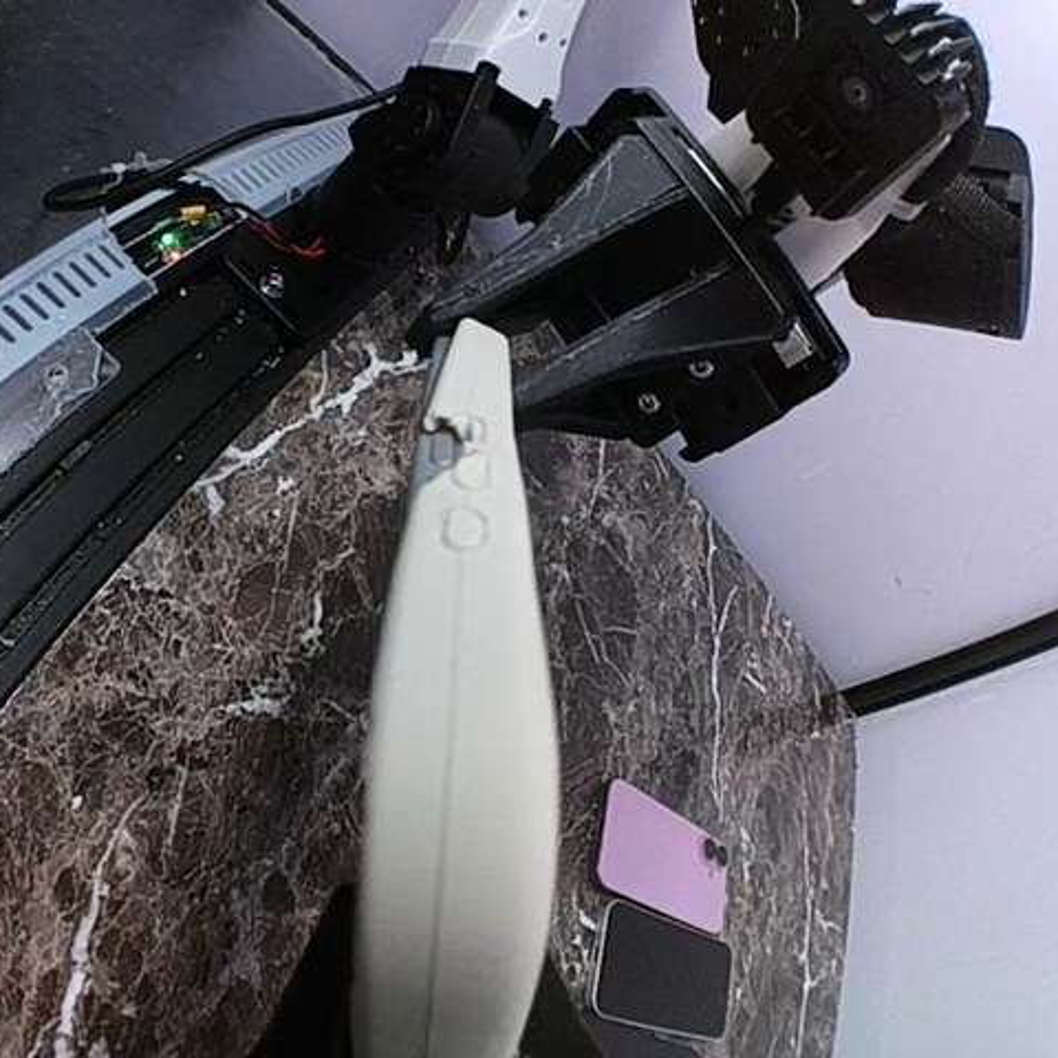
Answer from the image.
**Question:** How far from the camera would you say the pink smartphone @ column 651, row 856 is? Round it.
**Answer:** About 42 cm.

